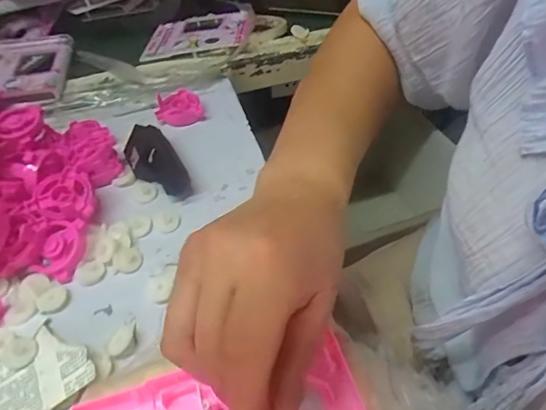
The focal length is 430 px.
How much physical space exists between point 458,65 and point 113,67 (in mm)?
440

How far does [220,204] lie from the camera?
413mm

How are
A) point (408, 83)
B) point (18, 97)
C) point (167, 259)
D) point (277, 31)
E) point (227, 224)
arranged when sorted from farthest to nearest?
1. point (277, 31)
2. point (18, 97)
3. point (167, 259)
4. point (408, 83)
5. point (227, 224)

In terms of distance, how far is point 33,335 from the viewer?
12.68 inches

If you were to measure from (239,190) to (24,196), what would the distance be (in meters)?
0.205

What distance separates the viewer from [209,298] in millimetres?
182

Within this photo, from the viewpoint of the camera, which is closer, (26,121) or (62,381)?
(62,381)

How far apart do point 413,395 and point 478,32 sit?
0.218 m

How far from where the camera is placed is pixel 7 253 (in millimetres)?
362

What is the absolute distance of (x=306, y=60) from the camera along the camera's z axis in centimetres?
58.8

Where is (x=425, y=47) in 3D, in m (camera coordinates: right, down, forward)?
(0.103, -0.106, 0.288)

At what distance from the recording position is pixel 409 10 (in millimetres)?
282

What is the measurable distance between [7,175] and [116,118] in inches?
6.24

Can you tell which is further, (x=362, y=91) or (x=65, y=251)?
(x=65, y=251)

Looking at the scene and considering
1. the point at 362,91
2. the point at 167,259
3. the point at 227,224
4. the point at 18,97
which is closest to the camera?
the point at 227,224

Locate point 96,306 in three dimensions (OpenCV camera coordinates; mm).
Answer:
(-142, 81, 343)

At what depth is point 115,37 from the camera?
0.692m

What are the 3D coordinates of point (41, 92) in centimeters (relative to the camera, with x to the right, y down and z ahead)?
(-28.0, -13.6, 51.8)

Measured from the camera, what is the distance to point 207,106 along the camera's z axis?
514 mm

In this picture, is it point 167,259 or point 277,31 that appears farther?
point 277,31

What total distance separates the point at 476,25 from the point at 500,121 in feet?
0.192

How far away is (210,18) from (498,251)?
0.558 meters

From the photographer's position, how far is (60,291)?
0.351 m
